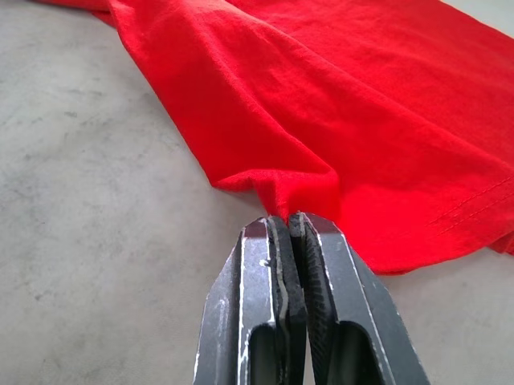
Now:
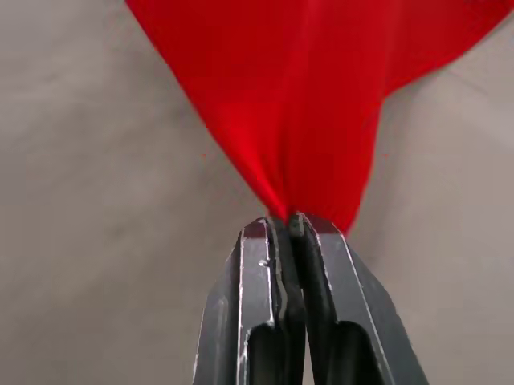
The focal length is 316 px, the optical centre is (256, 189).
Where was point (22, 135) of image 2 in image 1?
out of view
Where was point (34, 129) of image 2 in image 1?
out of view
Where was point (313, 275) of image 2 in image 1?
on the gripper
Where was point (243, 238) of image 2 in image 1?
on the gripper
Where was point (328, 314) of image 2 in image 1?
on the gripper
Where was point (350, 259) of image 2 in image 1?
on the gripper
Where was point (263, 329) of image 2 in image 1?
on the gripper
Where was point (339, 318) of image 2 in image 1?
on the gripper
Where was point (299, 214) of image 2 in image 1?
on the gripper
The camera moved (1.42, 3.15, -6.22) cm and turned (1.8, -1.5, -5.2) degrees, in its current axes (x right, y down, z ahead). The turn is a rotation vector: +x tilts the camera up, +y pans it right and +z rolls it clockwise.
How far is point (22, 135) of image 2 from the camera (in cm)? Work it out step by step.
Match in image 1: out of view, so can't triangulate
Estimated depth ≈ 16.2 cm
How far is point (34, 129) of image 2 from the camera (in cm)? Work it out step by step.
Match in image 1: out of view, so can't triangulate
Estimated depth ≈ 16.4 cm
